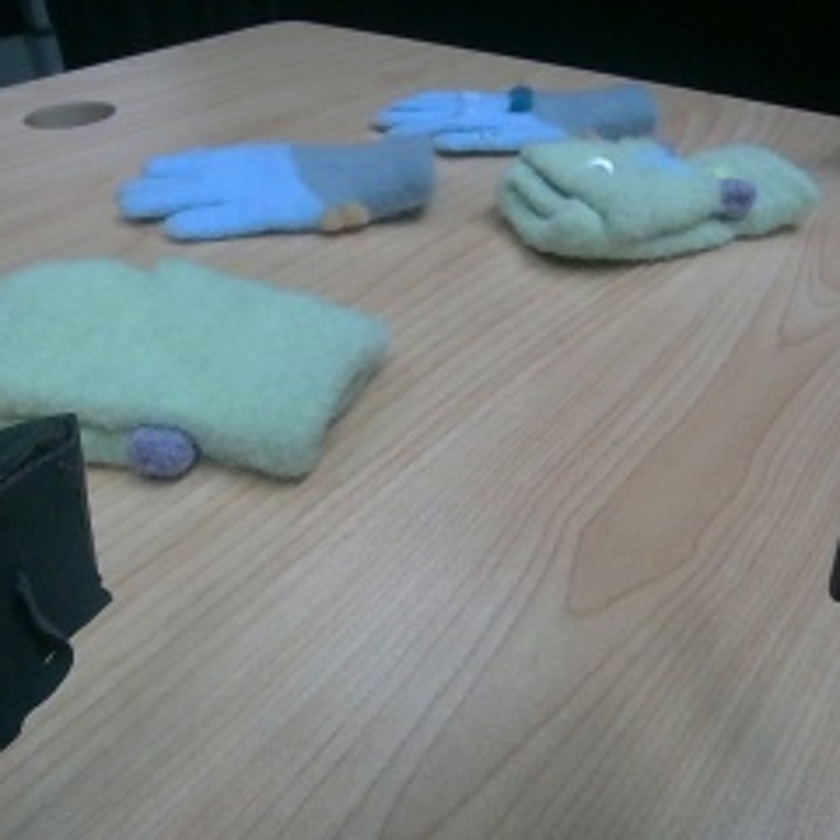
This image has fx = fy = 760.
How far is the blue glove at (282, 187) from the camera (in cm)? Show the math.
Physical span ≈ 12.7 cm
Edges: (120, 199), (431, 177)
Span in the image = √((431 - 120)² + (199 - 177)²) = 312 px
Depth = focal length · physical span / span in the image = 760 · 12.7 / 312 = 30.9 cm
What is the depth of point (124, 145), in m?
0.382
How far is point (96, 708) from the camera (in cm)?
13.9
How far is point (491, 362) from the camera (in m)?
0.226
